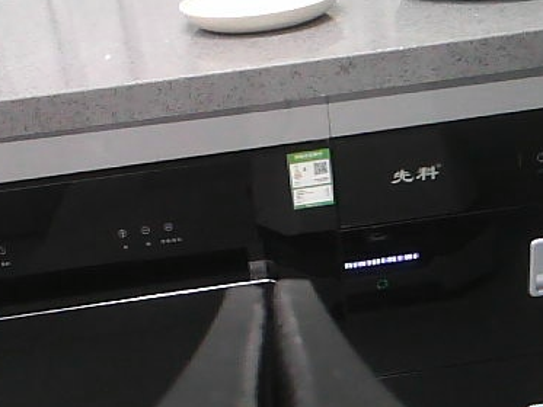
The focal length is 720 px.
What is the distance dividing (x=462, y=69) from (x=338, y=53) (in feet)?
0.399

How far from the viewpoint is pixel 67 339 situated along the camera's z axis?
2.660 ft

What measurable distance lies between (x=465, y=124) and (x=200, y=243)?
30.4 centimetres

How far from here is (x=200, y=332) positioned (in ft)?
2.674

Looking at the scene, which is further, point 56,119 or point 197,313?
point 197,313

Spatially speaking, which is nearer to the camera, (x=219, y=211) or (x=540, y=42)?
(x=540, y=42)

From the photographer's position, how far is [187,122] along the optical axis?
2.361ft

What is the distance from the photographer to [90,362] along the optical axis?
0.834 m

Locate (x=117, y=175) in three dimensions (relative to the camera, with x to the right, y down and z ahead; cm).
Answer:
(-15.7, -2.9, 74.1)

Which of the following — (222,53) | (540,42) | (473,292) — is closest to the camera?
(540,42)

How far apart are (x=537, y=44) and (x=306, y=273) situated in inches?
13.32

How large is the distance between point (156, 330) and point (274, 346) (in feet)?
2.408

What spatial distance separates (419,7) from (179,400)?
801mm

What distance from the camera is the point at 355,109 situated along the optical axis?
72.8cm

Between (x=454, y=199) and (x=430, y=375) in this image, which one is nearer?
(x=454, y=199)

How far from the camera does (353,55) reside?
2.271 ft

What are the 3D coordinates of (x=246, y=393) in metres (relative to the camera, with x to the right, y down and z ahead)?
(-0.003, 0.022, 0.087)

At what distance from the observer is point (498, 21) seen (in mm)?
739

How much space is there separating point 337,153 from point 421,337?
26.1 cm

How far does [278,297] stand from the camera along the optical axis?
0.370 ft

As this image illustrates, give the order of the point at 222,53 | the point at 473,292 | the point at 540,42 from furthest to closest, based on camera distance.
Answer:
1. the point at 473,292
2. the point at 222,53
3. the point at 540,42

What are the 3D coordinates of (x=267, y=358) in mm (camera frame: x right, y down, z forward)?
(-1, 22, 104)

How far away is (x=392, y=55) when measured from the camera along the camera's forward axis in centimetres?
69.5
